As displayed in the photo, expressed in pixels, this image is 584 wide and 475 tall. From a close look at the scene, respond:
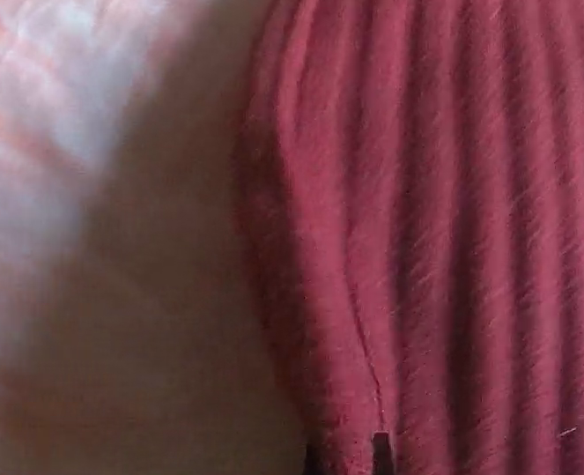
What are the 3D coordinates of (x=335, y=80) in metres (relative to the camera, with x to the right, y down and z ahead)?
(0.015, -0.059, 0.199)

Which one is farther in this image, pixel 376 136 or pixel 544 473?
pixel 376 136

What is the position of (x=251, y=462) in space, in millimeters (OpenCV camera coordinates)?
(-13, 67, 152)

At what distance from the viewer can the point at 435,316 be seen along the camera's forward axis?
0.568 feet

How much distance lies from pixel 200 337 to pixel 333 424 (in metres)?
0.073

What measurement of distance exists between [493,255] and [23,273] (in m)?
0.161

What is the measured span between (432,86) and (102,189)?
0.131m

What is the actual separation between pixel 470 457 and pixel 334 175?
0.104 meters

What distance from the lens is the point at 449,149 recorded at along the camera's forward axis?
0.198 metres

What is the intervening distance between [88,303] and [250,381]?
57mm

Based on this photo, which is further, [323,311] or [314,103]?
[314,103]

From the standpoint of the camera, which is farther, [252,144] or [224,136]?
[224,136]

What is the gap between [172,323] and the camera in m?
0.165

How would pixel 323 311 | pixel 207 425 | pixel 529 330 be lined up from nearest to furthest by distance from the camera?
pixel 323 311 < pixel 207 425 < pixel 529 330

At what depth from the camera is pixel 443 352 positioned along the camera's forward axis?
16.8 centimetres

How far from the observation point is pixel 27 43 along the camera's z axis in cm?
19.3

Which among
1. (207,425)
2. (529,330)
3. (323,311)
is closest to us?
(323,311)

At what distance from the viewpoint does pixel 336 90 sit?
7.77 inches

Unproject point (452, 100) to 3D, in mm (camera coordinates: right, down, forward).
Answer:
(63, -56, 207)

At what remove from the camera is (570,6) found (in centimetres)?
25.7

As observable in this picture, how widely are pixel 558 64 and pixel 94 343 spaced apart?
0.232 metres

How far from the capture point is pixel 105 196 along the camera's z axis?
177mm

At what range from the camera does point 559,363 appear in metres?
0.174
